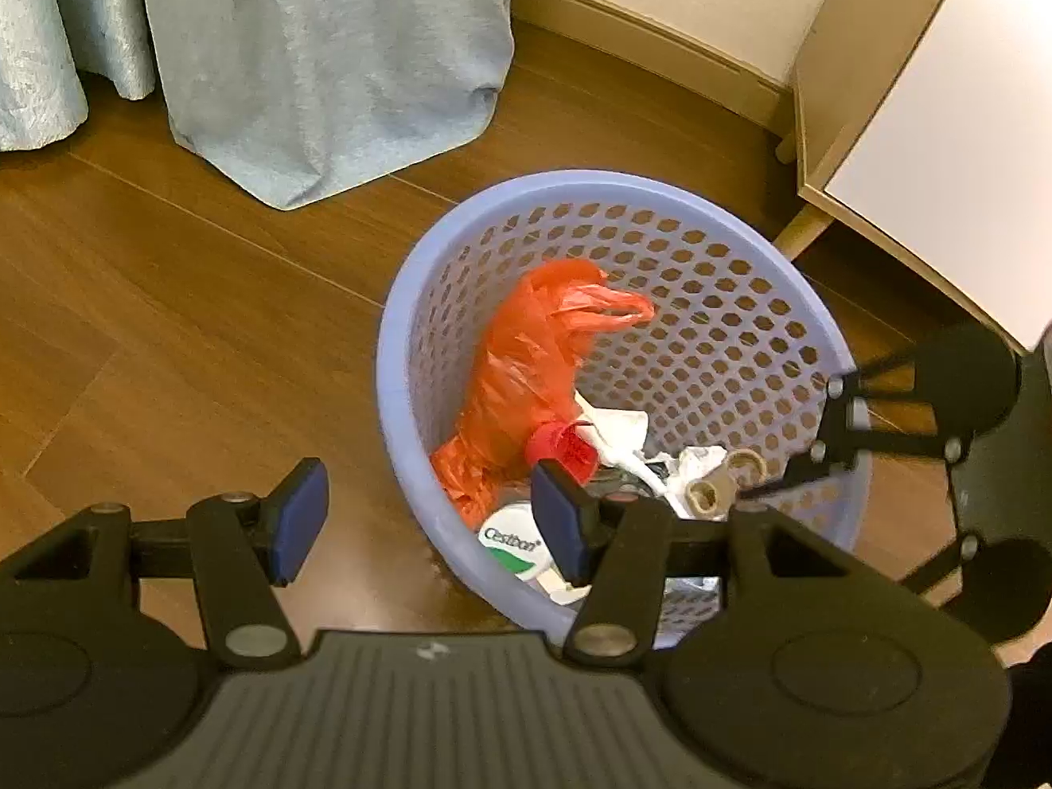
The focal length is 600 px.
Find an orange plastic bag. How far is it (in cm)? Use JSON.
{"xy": [537, 340], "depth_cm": 29.5}
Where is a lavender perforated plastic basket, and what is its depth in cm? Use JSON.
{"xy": [741, 347], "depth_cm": 31.1}
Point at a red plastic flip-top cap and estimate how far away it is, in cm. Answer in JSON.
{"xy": [555, 440], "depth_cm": 30.7}
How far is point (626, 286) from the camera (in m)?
0.324
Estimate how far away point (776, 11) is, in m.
0.557
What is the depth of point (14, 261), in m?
0.415
